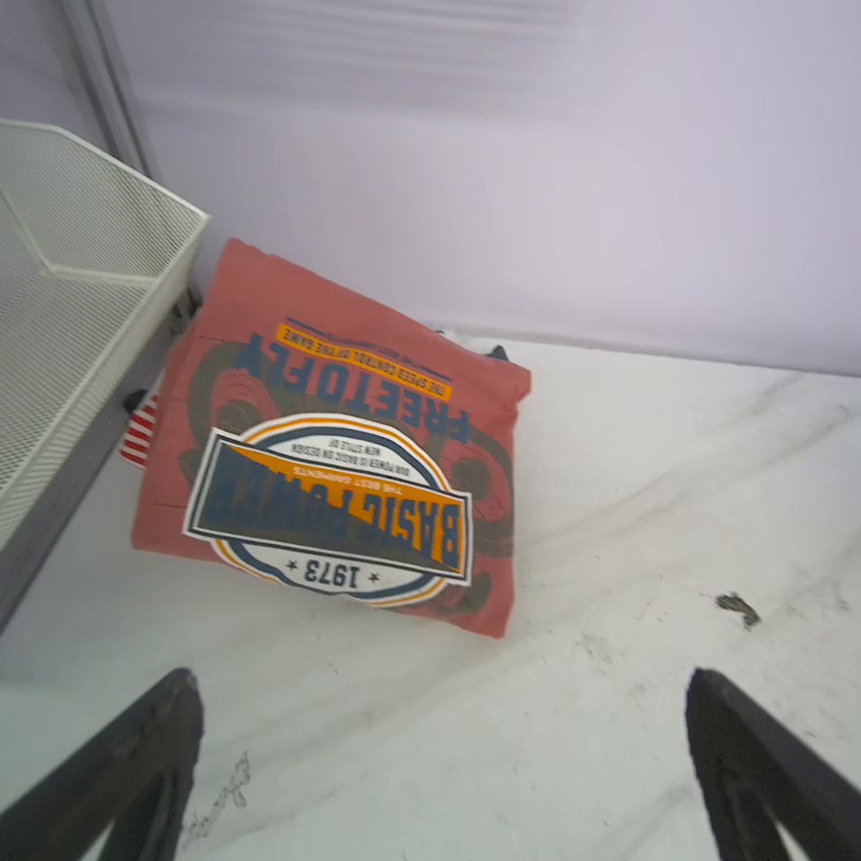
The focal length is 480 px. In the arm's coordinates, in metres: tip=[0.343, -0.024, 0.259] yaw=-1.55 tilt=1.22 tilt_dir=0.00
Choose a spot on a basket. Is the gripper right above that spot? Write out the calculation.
Basket: at (14, 267)
Where the gripper would land: (425, 831)
Error right in the picture ≈ -0.285 m
Error up in the picture ≈ 0.258 m
Picture right, in the arm's axes = (cos(yaw), sin(yaw)) = (cos(-1.55), sin(-1.55)) = (0.021, -1.000)
Picture up, in the arm's axes = (-sin(yaw), cos(yaw)) = (1.000, 0.021)
Move = error right × picture right + error up × picture up = -0.285 × (0.021, -1.000) + 0.258 × (1.000, 0.021) = (0.252, 0.290) m
Target = tip + move = (0.343, -0.024) + (0.252, 0.290) = (0.595, 0.266) m
Length of the move = √(0.252² + 0.290²) = 0.384 m
Lined up (within 0.02 m)? 0.384 ≥ 0.02, so no
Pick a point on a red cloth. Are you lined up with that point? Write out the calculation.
Red cloth: at (287, 348)
Where the gripper would land: (425, 831)
Error right in the picture ≈ -0.105 m
Error up in the picture ≈ 0.226 m
Picture right, in the arm's axes = (cos(yaw), sin(yaw)) = (cos(-1.55), sin(-1.55)) = (0.021, -1.000)
Picture up, in the arm's axes = (-sin(yaw), cos(yaw)) = (1.000, 0.021)
Move = error right × picture right + error up × picture up = -0.105 × (0.021, -1.000) + 0.226 × (1.000, 0.021) = (0.224, 0.110) m
Target = tip + move = (0.343, -0.024) + (0.224, 0.110) = (0.567, 0.086) m
Length of the move = √(0.224² + 0.110²) = 0.250 m
Lined up (within 0.02 m)? 0.250 ≥ 0.02, so no
